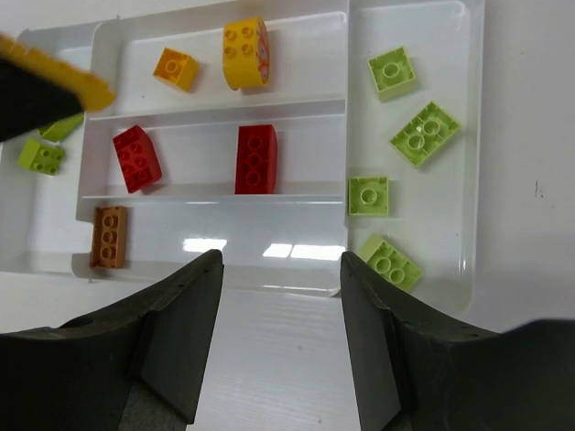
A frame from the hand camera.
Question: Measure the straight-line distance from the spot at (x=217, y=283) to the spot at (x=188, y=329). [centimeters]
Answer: 3.9 centimeters

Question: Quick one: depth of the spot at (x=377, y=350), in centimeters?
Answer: 8.2 centimeters

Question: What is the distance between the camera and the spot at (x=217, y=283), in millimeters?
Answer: 143 millimeters

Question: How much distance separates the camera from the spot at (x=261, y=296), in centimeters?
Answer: 32.8 centimeters

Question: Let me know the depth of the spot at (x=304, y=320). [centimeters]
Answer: 31.5 centimeters

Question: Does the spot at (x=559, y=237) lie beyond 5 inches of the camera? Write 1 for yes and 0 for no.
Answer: 1

